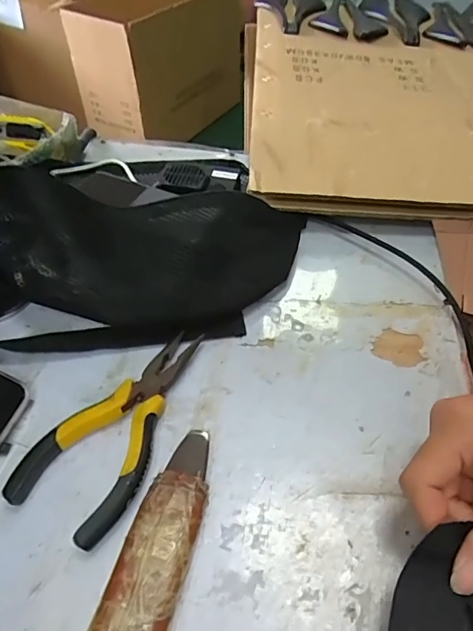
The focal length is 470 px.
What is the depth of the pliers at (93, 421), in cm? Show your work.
Edge pixels: (193, 354), (74, 534)
True size across the line of sight ≈ 14.5 cm
Apparent size = √((193 - 74)² + (534 - 354)²) = 216 px
Distance from the camera = focal length × true size / apparent size = 470 × 14.5 / 216 = 31.6 cm
